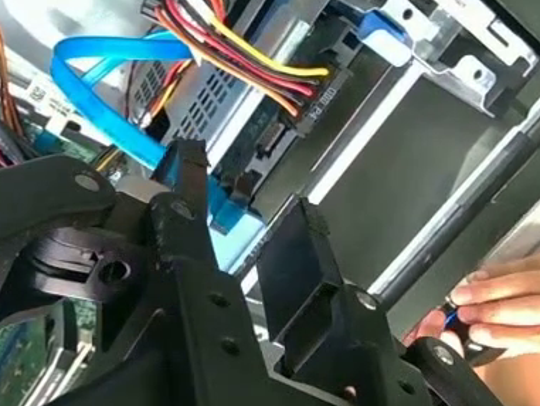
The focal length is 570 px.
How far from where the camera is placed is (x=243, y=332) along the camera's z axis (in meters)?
0.084

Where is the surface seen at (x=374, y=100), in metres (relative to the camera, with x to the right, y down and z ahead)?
(0.034, -0.034, 0.194)

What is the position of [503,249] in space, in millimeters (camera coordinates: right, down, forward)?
(192, 39, 490)

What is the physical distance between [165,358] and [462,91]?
16.6cm

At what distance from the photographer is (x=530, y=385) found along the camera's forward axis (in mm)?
695

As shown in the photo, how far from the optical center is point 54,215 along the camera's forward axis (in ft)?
0.301

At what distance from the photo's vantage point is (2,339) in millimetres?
358

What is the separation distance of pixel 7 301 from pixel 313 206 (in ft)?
0.276

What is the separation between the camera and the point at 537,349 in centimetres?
45.0

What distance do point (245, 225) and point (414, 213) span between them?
0.225ft

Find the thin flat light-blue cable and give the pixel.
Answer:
(99, 74)

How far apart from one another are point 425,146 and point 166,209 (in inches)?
6.27

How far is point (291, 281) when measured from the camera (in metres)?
0.134

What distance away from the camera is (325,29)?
0.182 m

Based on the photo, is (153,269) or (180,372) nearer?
(180,372)

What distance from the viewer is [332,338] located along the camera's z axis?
11.0 cm

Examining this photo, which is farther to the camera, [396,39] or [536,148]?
[536,148]

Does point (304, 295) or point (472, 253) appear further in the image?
point (472, 253)
